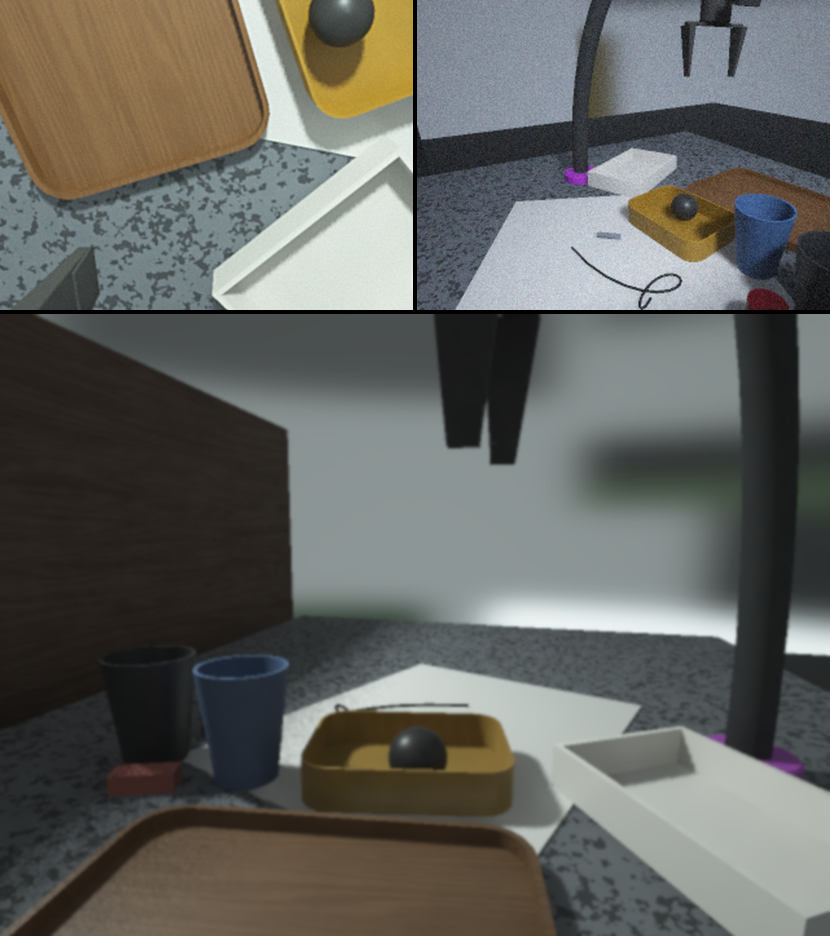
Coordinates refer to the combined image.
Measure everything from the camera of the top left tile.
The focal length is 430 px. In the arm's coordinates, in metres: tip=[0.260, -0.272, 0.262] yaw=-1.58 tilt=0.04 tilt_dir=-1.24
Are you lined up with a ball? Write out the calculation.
Ball: pixel (341, 13)
Going straight down, the gripper lands at: (239, 97)
Offset right in the image: about 0.078 m
Offset up in the image: about 0.072 m
Image right, in the arm's axes = (cos(yaw), sin(yaw)) = (cos(-1.58), sin(-1.58)) = (-0.009, -1.000)
Image up, in the arm's axes = (-sin(yaw), cos(yaw)) = (1.000, -0.009)
Move = offset right * image right + offset up * image up = 0.078 * (-0.009, -1.000) + 0.072 * (1.000, -0.009) = (0.071, -0.079) m
New position = tip + move = (0.260, -0.272) + (0.071, -0.079) = (0.331, -0.351) m
Length of the move = sqrt(0.071^2 + (-0.079)^2) = 0.106 m
Lined up (within 0.02 m)? 0.106 >= 0.02, so no
